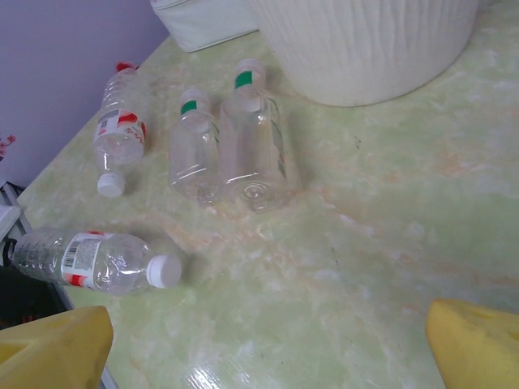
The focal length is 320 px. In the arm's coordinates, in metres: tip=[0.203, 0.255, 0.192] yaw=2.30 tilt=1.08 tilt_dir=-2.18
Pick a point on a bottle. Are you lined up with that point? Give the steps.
Bottle: pixel (193, 138)
Going straight down, the gripper lands at: (364, 370)
Gap right in the image ≈ -0.135 m
Gap up in the image ≈ 0.232 m
Image right, in the arm's axes = (cos(yaw), sin(yaw)) = (cos(2.30), sin(2.30)) = (-0.666, 0.746)
Image up, in the arm's axes = (-sin(yaw), cos(yaw)) = (-0.746, -0.666)
Move = gap right × image right + gap up × image up = -0.135 × (-0.666, 0.746) + 0.232 × (-0.746, -0.666) = (-0.083, -0.255) m
Target = tip + move = (0.203, 0.255) + (-0.083, -0.255) = (0.120, 0.000) m
Length of the move = √((-0.083)² + (-0.255)²) = 0.268 m
Lined up (within 0.02 m)? 0.268 ≥ 0.02, so no
